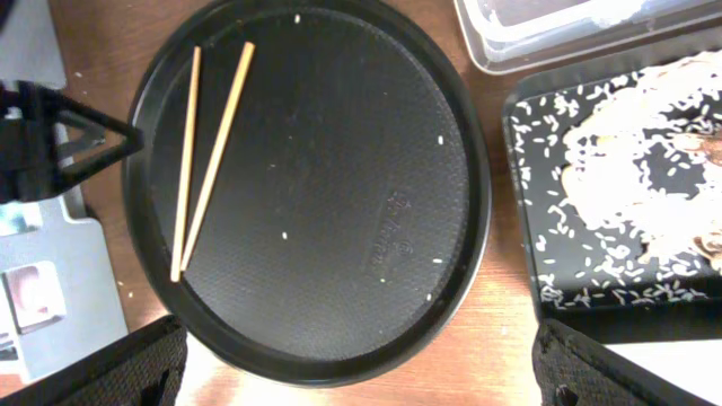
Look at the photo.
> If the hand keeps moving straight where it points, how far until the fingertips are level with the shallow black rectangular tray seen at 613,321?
It's 5.2 in.
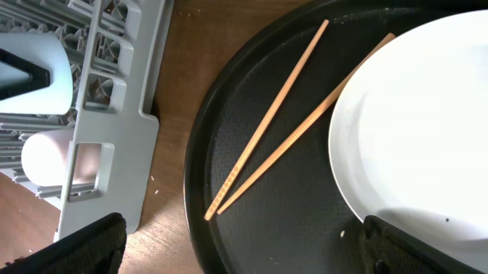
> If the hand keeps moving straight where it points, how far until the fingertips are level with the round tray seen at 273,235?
It's 4.6 in.
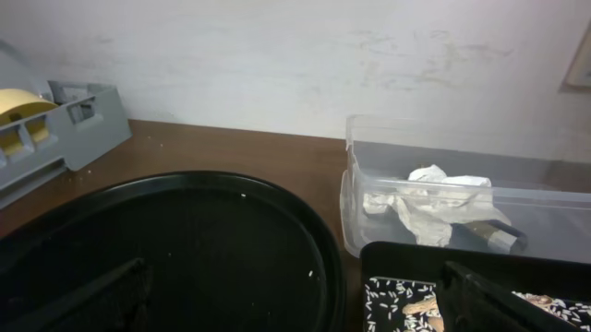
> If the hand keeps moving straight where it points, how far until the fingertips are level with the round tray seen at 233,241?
It's 8.2 in.
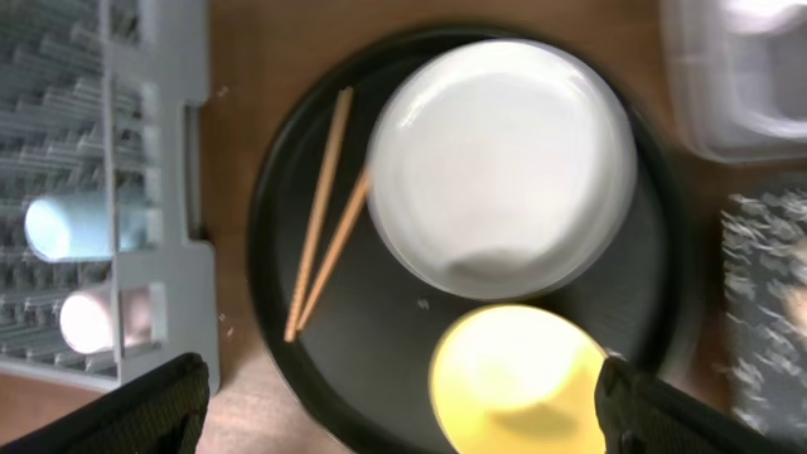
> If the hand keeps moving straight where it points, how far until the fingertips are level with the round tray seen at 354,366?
It's 8.4 in.
